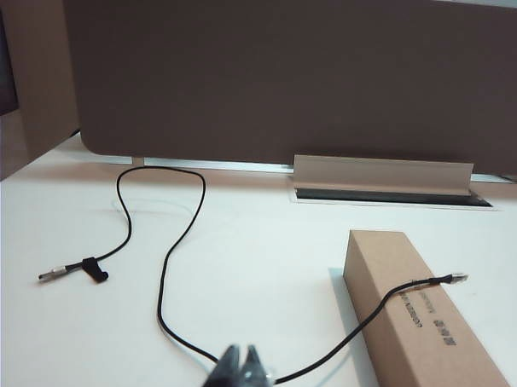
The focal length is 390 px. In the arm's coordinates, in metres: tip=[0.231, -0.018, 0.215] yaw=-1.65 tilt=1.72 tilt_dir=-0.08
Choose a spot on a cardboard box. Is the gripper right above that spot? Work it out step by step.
Cardboard box: at (426, 333)
Where the gripper would land: below the picture
Error right in the picture ≈ 0.130 m
Error up in the picture ≈ 0.177 m
Picture right, in the arm's axes = (cos(yaw), sin(yaw)) = (cos(-1.65), sin(-1.65)) = (-0.079, -0.997)
Picture up, in the arm's axes = (-sin(yaw), cos(yaw)) = (0.997, -0.079)
Move = error right · picture right + error up · picture up = 0.130 · (-0.079, -0.997) + 0.177 · (0.997, -0.079) = (0.166, -0.144) m
Goal = tip + move = (0.231, -0.018) + (0.166, -0.144) = (0.397, -0.162) m
Distance to move = √(0.166² + (-0.144)²) = 0.220 m
Lined up (within 0.02 m)? 0.220 ≥ 0.02, so no
